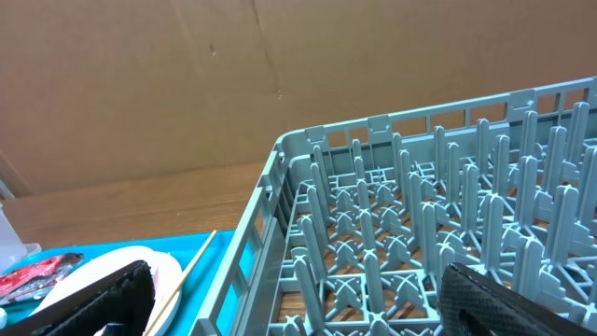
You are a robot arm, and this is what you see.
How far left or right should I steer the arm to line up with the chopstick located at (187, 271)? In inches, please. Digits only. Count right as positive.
-4.9
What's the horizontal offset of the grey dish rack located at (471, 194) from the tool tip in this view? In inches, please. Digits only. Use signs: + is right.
+6.9
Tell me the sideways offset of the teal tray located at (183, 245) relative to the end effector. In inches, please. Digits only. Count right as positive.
-6.4
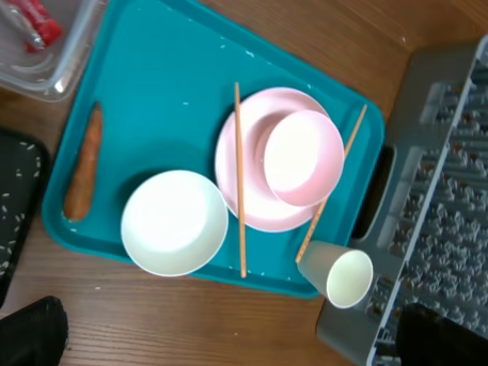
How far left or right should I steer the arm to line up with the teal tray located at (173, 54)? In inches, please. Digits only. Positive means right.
-2.7
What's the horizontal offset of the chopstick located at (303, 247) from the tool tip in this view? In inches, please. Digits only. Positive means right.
+3.8
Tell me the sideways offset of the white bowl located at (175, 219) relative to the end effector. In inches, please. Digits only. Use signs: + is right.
-2.6
